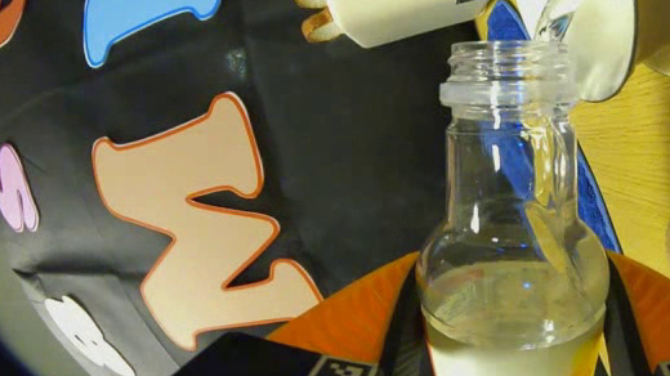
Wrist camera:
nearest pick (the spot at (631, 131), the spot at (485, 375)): the spot at (485, 375)
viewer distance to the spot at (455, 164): 10.6 centimetres
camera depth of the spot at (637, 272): 10.3 centimetres
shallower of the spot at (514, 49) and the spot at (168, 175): the spot at (514, 49)
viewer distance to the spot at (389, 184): 50.8 centimetres
